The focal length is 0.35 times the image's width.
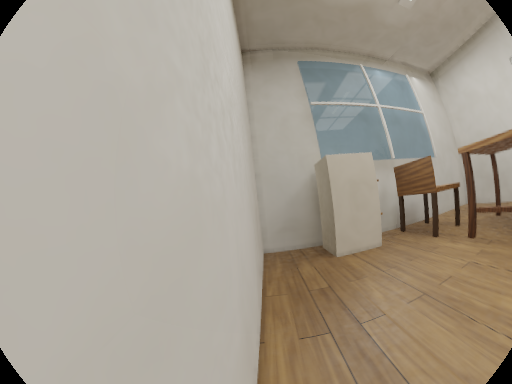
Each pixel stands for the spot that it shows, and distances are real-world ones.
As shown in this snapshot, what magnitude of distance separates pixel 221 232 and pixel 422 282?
3.552 ft

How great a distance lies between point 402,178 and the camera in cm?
156.9

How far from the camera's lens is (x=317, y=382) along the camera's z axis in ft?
0.93

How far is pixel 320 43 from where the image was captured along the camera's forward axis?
6.406 feet

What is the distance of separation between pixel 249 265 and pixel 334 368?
46.5 centimetres

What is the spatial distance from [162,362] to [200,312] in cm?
7.9

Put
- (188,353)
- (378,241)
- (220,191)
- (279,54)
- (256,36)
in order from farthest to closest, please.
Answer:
(279,54)
(256,36)
(378,241)
(220,191)
(188,353)

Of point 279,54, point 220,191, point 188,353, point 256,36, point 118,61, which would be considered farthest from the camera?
point 279,54

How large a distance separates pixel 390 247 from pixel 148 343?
5.932ft

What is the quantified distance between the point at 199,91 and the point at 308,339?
2.637 ft

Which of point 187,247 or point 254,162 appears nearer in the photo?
point 187,247

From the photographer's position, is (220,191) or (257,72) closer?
(220,191)

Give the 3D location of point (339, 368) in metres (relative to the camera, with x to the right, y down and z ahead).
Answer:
(0.253, 0.536, 0.316)

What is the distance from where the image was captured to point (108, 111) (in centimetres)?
6.5

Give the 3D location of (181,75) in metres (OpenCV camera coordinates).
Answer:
(-0.082, -0.128, 0.158)

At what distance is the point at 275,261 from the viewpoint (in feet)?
5.19

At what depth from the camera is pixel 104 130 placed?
0.208ft

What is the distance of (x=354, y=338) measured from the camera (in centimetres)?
43.3

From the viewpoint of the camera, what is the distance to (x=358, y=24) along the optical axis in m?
1.44

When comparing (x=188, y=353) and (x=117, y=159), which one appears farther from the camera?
(x=188, y=353)

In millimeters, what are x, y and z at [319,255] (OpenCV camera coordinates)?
(595, 595, 1550)

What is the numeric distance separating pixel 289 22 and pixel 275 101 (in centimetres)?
119.3

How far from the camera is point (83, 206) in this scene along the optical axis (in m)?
0.05
